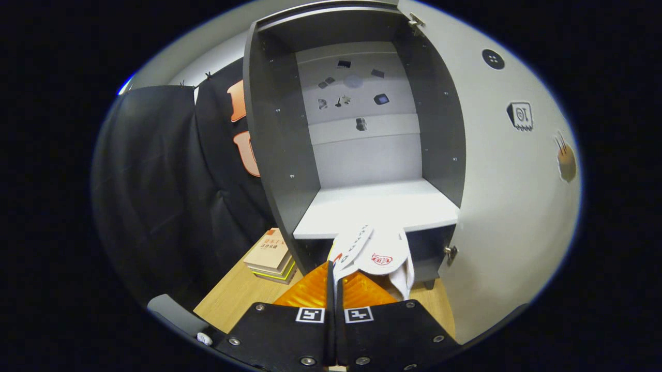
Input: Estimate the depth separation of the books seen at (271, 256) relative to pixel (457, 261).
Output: Close to 25.7 cm.
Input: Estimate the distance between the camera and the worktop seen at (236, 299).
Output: I'd estimate 41.2 cm.
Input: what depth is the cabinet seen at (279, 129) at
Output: I'd say 31.5 cm.
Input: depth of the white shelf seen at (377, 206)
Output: Around 39.2 cm.
